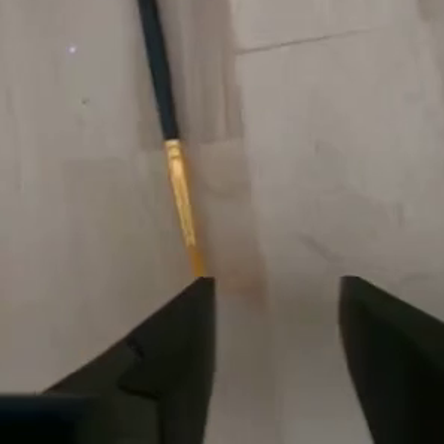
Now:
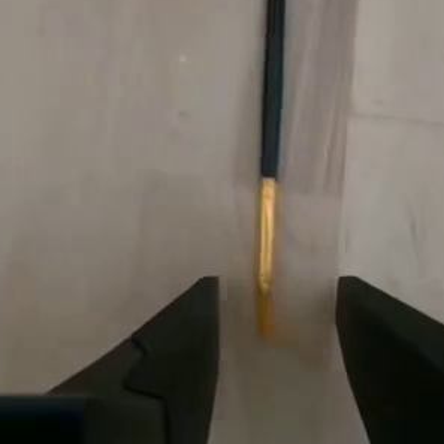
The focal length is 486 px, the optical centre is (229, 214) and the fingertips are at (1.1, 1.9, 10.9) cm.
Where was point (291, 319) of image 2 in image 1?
[223, 263]
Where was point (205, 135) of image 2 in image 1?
[108, 114]
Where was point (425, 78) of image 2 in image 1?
out of view
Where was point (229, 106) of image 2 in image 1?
[122, 81]
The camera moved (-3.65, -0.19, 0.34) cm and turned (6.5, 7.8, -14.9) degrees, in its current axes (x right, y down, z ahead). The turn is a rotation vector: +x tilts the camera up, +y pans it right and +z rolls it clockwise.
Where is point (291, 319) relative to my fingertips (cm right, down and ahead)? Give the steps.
Same point in image 1: (223, 263)
Lens distortion: small
Without the rotation = (223, 263) rotated by (-6.5, -7.8, 14.9) degrees = (136, 308)
Shift in x = 136 - 291 = -155 px
Pixels from centre = 136 - 229 = -93 px
Depth = (focal length * move right - pixels from centre * move ahead) / shift = (486 * (-3.65) - (-93) * 0.34) / (-155) = (-1773.9 - (-31.62)) / (-155) = -1742.28 / (-155) = 11.2 cm
Right of the camera = (x - centre x) * depth / focal length = (291 - 229) * 11.2 / 486 = 1.4 cm
Down from the camera = (y - centre y) * depth / focal length = (319 - 214) * 11.2 / 486 = 2.4 cm
From the fingertips = (right, down, depth) - fingertips = (1.4, 2.4, 11.2) - (1.1, 1.9, 10.9) = (0.3, 0.5, 0.3) cm
Between the fingers? yes
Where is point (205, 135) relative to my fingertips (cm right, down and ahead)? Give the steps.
Same point in image 1: (108, 114)
Lens distortion: small
Without the rotation = (108, 114) rotated by (-6.5, -7.8, 14.9) degrees = (63, 130)
Shift in x = 63 - 205 = -142 px
Pixels from centre = 63 - 229 = -166 px
Depth = (focal length * move right - pixels from centre * move ahead) / shift = (486 * (-3.65) - (-166) * 0.34) / (-142) = (-1773.9 - (-56.44)) / (-142) = -1717.46 / (-142) = 12.1 cm
Right of the camera = (x - centre x) * depth / focal length = (205 - 229) * 12.1 / 486 = -0.6 cm
Down from the camera = (y - centre y) * depth / focal length = (135 - 214) * 12.1 / 486 = -2.0 cm
From the fingertips = (right, down, depth) - fingertips = (-0.6, -2.0, 12.1) - (1.1, 1.9, 10.9) = (-1.7, -3.9, 1.2) cm
Between the fingers? no
